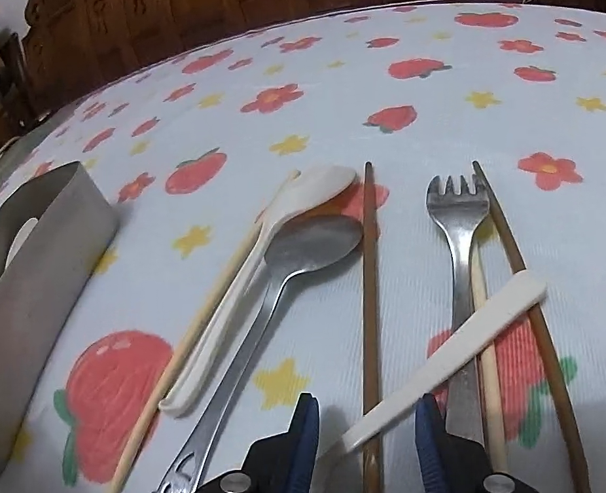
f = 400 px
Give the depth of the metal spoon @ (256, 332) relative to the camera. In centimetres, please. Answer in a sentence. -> From the lens, the metal spoon @ (256, 332) is about 16.3 cm away.
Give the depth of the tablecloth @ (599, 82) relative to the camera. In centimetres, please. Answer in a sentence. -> From the lens, the tablecloth @ (599, 82) is about 24.2 cm away.
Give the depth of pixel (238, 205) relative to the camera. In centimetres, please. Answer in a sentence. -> From the lens, pixel (238, 205) is about 23.5 cm away.
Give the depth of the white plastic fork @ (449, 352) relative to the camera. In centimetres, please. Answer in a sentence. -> From the lens, the white plastic fork @ (449, 352) is about 12.7 cm away.
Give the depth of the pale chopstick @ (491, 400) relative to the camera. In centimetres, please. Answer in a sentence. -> From the lens, the pale chopstick @ (491, 400) is about 11.1 cm away.
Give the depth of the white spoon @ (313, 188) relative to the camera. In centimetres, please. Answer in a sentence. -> From the lens, the white spoon @ (313, 188) is about 19.7 cm away.
